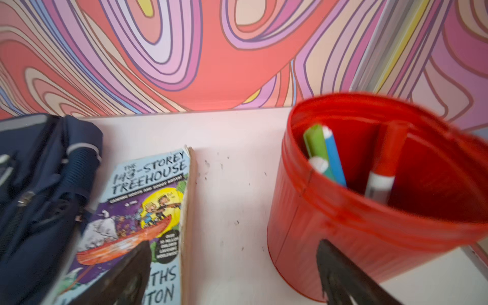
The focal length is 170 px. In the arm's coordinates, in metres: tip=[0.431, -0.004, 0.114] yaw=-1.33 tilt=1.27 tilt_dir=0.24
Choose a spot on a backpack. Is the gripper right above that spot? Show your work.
Backpack: at (49, 146)
Spot straight below the gripper: (239, 293)
Error right in the image ≈ -0.297 m
Error up in the image ≈ 0.165 m
Image right, in the arm's axes = (cos(yaw), sin(yaw)) = (cos(-1.33), sin(-1.33)) = (0.238, -0.971)
Image up, in the arm's axes = (-sin(yaw), cos(yaw)) = (0.971, 0.238)
Move = error right × image right + error up × image up = -0.297 × (0.238, -0.971) + 0.165 × (0.971, 0.238) = (0.090, 0.328) m
New position = tip + move = (0.431, -0.004) + (0.090, 0.328) = (0.521, 0.324) m
Distance to move = √(0.090² + 0.328²) = 0.340 m
Lined up (within 0.02 m)? 0.340 ≥ 0.02, so no
